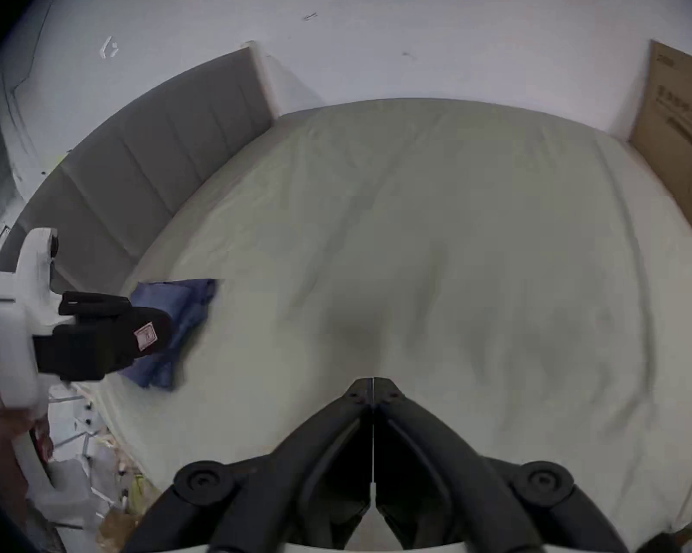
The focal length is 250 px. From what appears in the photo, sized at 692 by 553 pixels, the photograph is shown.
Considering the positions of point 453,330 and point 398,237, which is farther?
point 398,237

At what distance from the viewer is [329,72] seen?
0.73 metres

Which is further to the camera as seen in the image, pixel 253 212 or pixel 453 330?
pixel 253 212

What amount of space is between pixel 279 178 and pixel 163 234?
0.36 m

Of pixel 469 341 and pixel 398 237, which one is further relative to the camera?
pixel 398 237

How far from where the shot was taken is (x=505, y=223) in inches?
11.99

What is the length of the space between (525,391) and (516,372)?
0.02m

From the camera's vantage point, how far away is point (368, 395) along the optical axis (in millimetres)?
95

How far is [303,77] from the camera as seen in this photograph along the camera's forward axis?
2.520ft

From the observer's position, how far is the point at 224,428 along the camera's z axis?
22.9cm

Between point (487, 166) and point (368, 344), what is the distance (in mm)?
400

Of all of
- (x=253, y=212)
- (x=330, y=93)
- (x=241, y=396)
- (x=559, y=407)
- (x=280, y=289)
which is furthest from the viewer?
(x=330, y=93)

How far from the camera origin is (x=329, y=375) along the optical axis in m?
0.24

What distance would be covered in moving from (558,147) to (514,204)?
1.121ft

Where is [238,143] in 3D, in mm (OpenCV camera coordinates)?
(-397, -475, 759)

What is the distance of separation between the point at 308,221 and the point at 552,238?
384 millimetres

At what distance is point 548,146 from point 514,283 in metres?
0.47

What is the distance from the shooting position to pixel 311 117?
0.78m

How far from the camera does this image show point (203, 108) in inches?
22.82

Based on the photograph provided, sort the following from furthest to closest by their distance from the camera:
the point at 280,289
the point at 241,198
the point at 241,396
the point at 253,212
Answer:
the point at 241,198, the point at 253,212, the point at 280,289, the point at 241,396

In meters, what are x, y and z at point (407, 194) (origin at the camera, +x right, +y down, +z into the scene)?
(0.099, -0.136, 0.382)

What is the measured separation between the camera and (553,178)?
340 mm

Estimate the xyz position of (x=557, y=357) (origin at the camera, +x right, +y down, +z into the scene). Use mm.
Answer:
(224, 87, 187)
